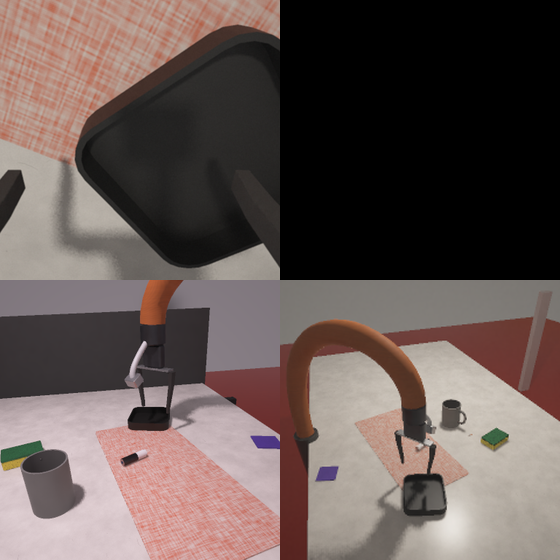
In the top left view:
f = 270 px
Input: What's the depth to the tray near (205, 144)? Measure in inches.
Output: I'd estimate 6.9 in.
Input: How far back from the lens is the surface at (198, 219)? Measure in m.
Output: About 0.208 m.
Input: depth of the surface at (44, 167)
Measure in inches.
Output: Somewhere near 7.3 in.
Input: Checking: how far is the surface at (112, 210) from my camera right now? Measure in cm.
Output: I'd say 20.8 cm.
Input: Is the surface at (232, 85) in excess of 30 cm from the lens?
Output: nope
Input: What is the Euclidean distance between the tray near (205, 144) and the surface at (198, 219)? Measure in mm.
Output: Close to 67 mm.
